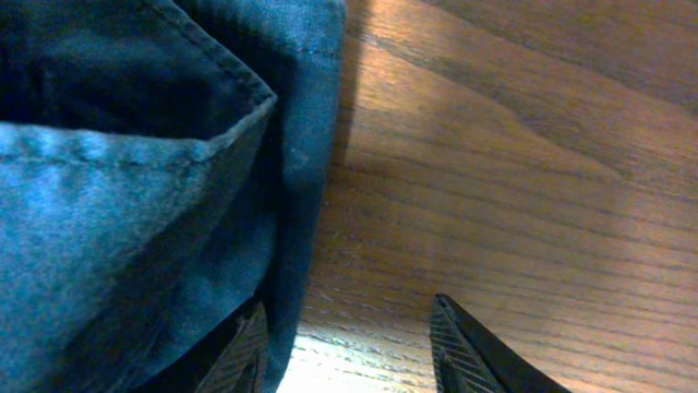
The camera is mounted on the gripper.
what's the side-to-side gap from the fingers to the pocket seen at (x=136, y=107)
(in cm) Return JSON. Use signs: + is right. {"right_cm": -5.0}
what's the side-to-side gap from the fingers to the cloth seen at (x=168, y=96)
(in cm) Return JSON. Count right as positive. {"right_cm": -4.2}
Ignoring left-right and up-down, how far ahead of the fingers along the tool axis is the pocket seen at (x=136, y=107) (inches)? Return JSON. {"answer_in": 0.5}
